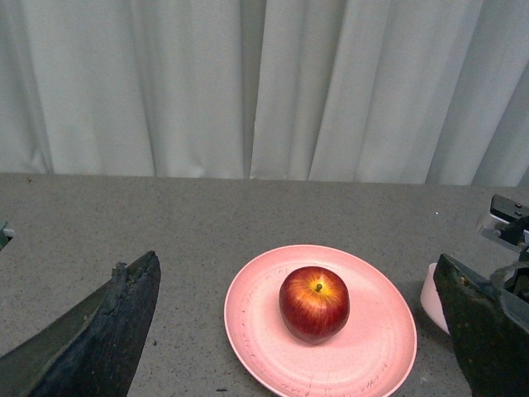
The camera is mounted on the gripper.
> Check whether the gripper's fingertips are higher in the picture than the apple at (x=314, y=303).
yes
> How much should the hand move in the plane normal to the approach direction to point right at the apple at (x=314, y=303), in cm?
4.4cm to the right, then 20.1cm down
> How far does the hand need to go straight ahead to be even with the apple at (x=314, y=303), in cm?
17.2cm
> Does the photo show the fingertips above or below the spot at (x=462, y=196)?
below
